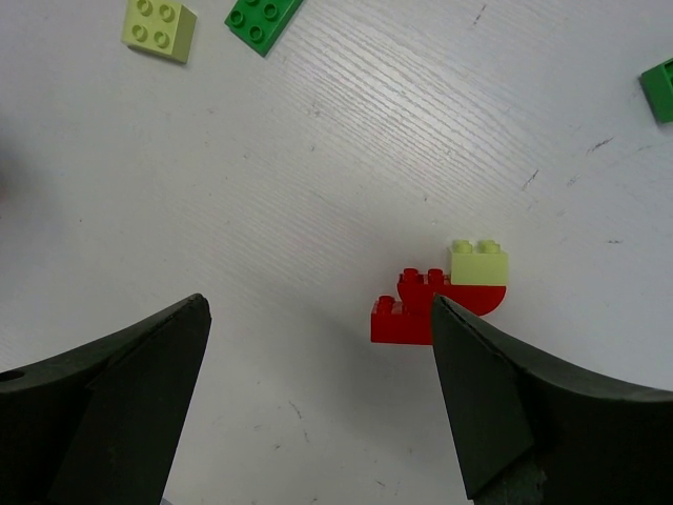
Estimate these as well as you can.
[request] For the next grasp on the yellow-green brick at pixel (480, 269), shift left or shift right?
(A) right
(B) left
[reply] A
[request] Is the yellow-green brick at pixel (480, 269) still farther away than 20 centimeters along the line the tool tip is pointing?
(A) Yes
(B) No
[reply] B
